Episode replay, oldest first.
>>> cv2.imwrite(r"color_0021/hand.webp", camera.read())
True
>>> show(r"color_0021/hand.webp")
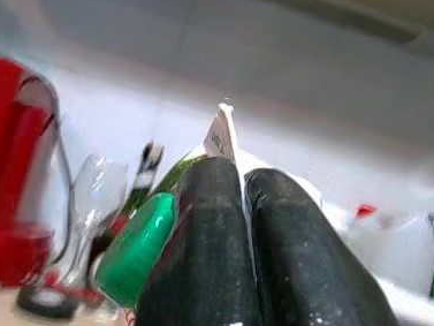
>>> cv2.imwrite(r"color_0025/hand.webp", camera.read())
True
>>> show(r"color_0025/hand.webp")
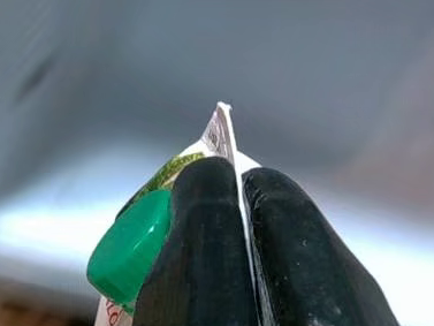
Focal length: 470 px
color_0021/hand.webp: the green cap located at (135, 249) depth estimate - 9.3 cm
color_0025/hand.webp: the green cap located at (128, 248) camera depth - 10.1 cm
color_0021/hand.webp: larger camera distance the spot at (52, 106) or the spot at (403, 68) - the spot at (403, 68)
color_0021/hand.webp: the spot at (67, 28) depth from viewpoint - 80.7 cm
